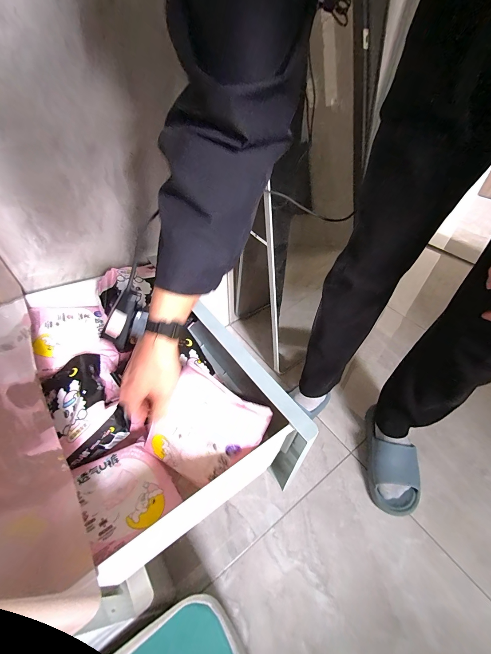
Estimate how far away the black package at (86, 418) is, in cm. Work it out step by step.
Edges: (65, 364), (105, 454)
Physical span ≈ 17.0 cm
Span in pixels = sqrt((105 - 65)^2 + (454 - 364)^2) = 98 px
Focal length ≈ 270 px
Distance = focal length * physical span / span in pixels = 270 * 17.0 / 98 = 46.8 cm
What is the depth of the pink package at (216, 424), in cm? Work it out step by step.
Edges: (174, 389), (260, 443)
Physical span ≈ 15.3 cm
Span in pixels = sqrt((260 - 174)^2 + (443 - 389)^2) = 102 px
Distance = focal length * physical span / span in pixels = 270 * 15.3 / 102 = 40.5 cm
